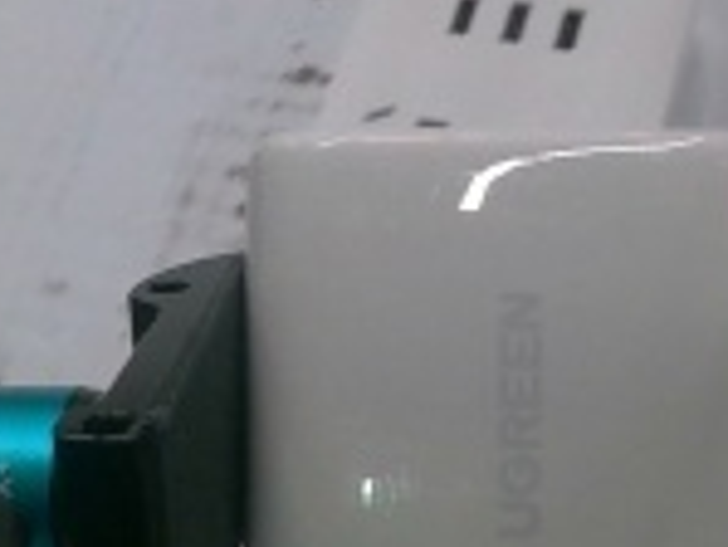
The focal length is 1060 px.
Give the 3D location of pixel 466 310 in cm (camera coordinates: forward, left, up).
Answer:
(8.3, -0.8, -0.3)

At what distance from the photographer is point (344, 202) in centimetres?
8.6

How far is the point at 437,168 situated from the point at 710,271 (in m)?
0.023

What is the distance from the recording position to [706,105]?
0.286 m

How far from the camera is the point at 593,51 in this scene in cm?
26.7

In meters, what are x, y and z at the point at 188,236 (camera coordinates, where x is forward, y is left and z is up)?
(0.301, 0.049, 0.010)

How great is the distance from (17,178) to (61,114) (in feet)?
0.079

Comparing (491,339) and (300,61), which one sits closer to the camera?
(491,339)

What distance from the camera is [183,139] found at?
1.040ft

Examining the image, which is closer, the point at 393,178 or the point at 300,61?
the point at 393,178

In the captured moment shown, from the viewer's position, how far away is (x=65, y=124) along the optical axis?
0.329 metres

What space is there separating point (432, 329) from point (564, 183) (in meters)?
0.016

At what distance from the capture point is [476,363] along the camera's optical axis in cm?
8.2

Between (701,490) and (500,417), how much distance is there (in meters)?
0.017

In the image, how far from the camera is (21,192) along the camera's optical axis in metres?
0.321

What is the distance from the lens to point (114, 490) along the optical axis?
0.070 m

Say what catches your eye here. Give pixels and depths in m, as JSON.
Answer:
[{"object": "white charger", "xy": [510, 412], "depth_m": 0.082}]

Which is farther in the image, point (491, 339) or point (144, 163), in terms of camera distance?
point (144, 163)
